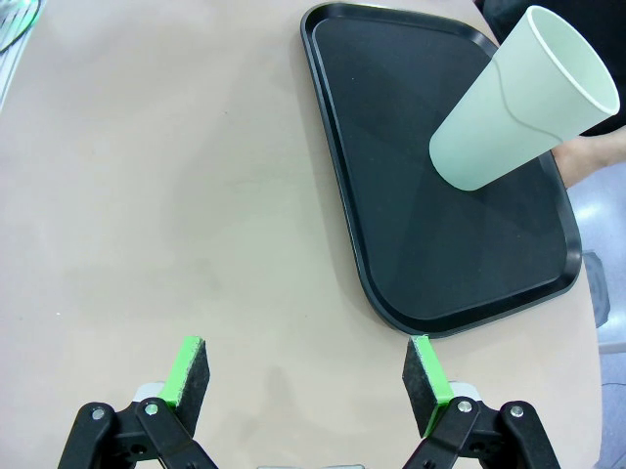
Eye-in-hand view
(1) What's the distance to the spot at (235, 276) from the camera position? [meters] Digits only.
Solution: 0.25
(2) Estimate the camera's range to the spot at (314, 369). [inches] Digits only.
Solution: 9
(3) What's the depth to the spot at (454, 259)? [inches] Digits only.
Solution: 11
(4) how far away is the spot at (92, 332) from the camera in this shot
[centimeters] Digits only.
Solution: 22
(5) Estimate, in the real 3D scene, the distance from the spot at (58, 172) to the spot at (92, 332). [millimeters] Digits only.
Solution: 137
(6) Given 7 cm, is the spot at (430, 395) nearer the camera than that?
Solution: no
